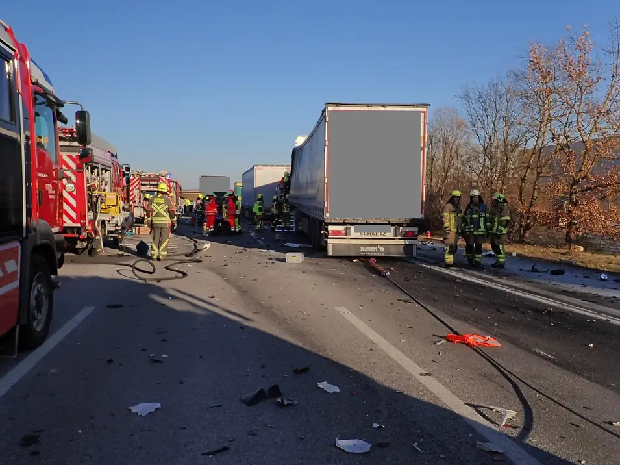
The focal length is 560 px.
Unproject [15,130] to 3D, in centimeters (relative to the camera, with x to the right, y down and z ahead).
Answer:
(-264, -91, 488)

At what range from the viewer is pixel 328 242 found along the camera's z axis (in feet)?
48.7

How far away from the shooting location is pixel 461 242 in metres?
23.1

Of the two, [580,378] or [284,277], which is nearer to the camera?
[580,378]

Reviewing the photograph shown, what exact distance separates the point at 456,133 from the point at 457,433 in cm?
3264

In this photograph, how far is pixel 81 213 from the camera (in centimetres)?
1312

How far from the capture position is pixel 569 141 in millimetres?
17902

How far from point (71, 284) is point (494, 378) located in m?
8.24

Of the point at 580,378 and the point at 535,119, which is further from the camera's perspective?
the point at 535,119

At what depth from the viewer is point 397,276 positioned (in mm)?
12410

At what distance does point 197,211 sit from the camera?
37.9 meters

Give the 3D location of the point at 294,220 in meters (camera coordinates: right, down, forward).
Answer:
(-0.80, -0.58, 27.54)

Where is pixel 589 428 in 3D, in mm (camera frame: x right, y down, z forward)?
(2031, 1432, 4155)

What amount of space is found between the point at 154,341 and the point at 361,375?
2.60 metres

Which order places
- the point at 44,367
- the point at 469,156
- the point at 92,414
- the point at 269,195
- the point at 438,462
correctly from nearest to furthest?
the point at 438,462
the point at 92,414
the point at 44,367
the point at 469,156
the point at 269,195

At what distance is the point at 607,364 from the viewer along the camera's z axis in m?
5.97

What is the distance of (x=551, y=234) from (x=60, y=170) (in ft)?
52.9

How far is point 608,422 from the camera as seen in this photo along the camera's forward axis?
431 centimetres

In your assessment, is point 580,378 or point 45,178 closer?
point 580,378

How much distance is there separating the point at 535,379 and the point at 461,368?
0.66 m

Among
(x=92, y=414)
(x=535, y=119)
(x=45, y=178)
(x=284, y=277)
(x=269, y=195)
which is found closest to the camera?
(x=92, y=414)

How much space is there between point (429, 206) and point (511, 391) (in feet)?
84.1

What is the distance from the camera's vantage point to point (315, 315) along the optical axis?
8.18 metres
